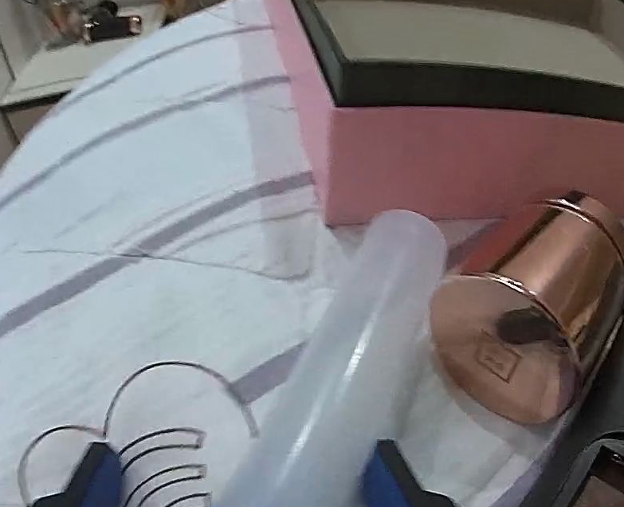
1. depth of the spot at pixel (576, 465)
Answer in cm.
9.5 cm.
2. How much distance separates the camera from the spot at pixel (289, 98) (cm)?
21.7 cm.
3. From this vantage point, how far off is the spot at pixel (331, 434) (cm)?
10.2 cm.
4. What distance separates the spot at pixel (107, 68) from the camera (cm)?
24.6 cm.
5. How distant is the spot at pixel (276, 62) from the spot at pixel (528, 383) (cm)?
19.7 cm.
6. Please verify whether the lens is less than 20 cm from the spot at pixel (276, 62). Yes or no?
No.
